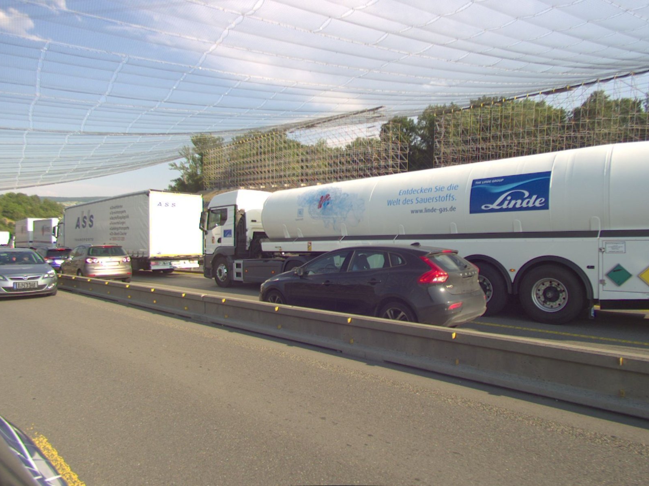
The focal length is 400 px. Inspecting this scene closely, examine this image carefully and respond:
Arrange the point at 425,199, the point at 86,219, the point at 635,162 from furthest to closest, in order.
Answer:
the point at 86,219 → the point at 425,199 → the point at 635,162

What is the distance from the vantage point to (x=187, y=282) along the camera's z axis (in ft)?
55.9

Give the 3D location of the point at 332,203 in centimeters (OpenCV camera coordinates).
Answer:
(23, -105, 1087)

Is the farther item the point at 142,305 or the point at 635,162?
the point at 142,305

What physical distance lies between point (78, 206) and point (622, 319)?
28254 millimetres

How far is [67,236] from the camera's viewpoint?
2754 cm

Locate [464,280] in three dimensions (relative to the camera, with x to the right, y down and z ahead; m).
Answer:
(1.82, 0.48, 5.16)

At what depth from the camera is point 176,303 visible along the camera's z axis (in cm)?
868

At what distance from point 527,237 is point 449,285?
10.0 ft

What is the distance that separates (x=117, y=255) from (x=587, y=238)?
49.4 ft

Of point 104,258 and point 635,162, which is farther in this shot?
point 104,258

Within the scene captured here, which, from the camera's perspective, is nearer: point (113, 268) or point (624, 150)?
point (624, 150)

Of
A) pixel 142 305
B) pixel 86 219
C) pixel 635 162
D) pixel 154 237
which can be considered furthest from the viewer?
pixel 86 219

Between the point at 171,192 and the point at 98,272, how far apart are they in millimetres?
5507

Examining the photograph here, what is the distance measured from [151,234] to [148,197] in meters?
1.61

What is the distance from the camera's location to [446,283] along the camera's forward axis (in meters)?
5.19

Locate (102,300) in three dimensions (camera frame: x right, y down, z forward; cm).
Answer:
(-616, 156, 1156)

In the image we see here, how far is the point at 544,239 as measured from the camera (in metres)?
7.07

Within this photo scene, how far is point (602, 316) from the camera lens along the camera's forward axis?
6.71 metres

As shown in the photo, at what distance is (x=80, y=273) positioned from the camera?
15.1m

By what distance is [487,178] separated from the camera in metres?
8.03

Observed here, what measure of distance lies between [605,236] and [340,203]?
597 centimetres

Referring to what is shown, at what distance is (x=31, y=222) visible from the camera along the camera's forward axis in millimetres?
39536
